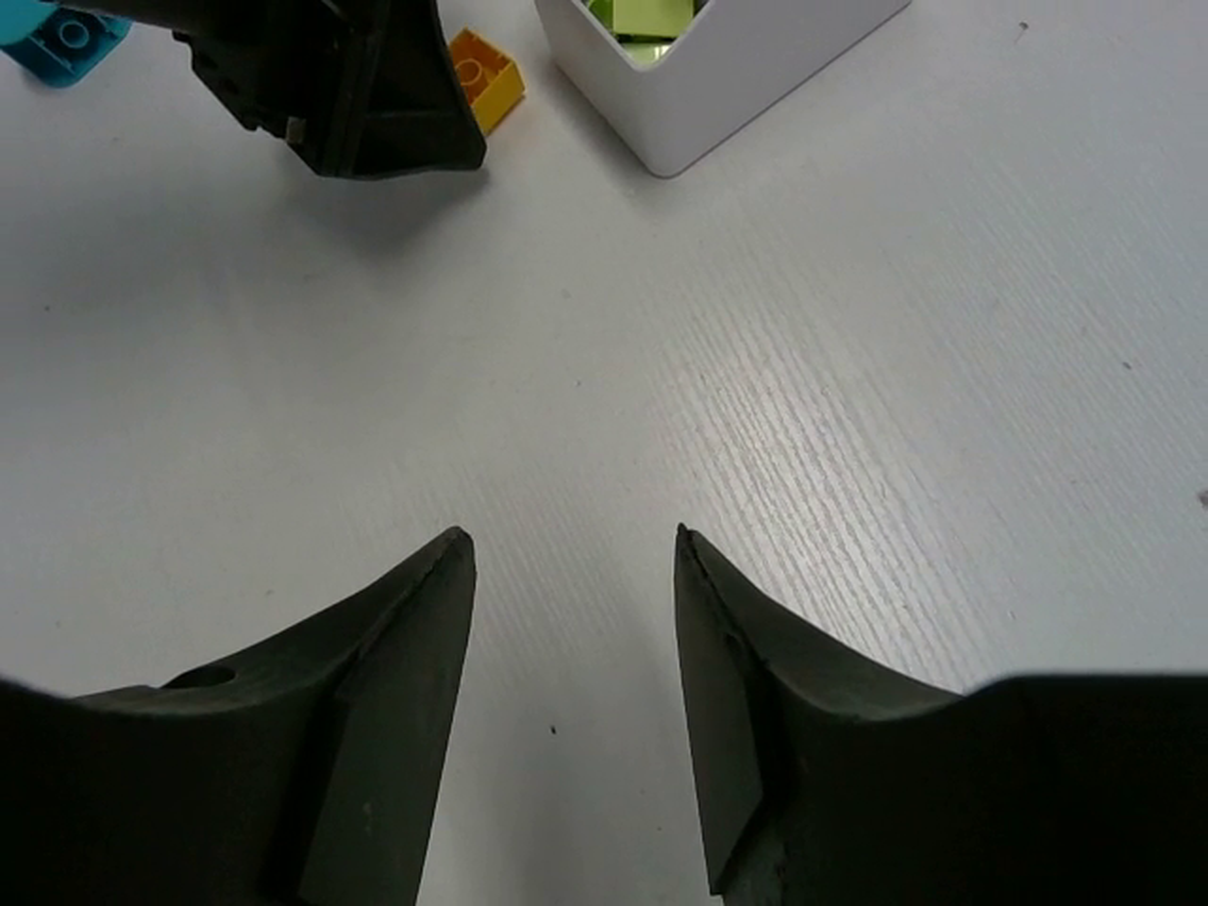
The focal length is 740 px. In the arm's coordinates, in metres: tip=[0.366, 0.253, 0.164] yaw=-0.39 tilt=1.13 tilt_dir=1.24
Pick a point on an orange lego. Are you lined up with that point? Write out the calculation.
Orange lego: at (482, 80)
Where the gripper would land, going straight down: (638, 593)
Offset right in the image ≈ -0.065 m
Offset up in the image ≈ 0.222 m
Image right, in the arm's axes = (cos(yaw), sin(yaw)) = (cos(-0.39), sin(-0.39)) = (0.925, -0.380)
Image up, in the arm's axes = (-sin(yaw), cos(yaw)) = (0.380, 0.925)
Move = offset right * image right + offset up * image up = -0.065 * (0.925, -0.380) + 0.222 * (0.380, 0.925) = (0.024, 0.230) m
New position = tip + move = (0.366, 0.253) + (0.024, 0.230) = (0.390, 0.483) m
Distance to move = sqrt(0.024^2 + 0.230^2) = 0.231 m
Lined up (within 0.02 m)? 0.231 >= 0.02, so no
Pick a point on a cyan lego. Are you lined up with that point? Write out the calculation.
Cyan lego: at (57, 31)
Where the gripper would land, going straight down: (638, 593)
Offset right in the image ≈ -0.288 m
Offset up in the image ≈ 0.277 m
Image right, in the arm's axes = (cos(yaw), sin(yaw)) = (cos(-0.39), sin(-0.39)) = (0.925, -0.380)
Image up, in the arm's axes = (-sin(yaw), cos(yaw)) = (0.380, 0.925)
Move = offset right * image right + offset up * image up = -0.288 * (0.925, -0.380) + 0.277 * (0.380, 0.925) = (-0.161, 0.366) m
New position = tip + move = (0.366, 0.253) + (-0.161, 0.366) = (0.205, 0.619) m
Distance to move = sqrt((-0.161)^2 + 0.366^2) = 0.400 m
Lined up (within 0.02 m)? 0.400 >= 0.02, so no
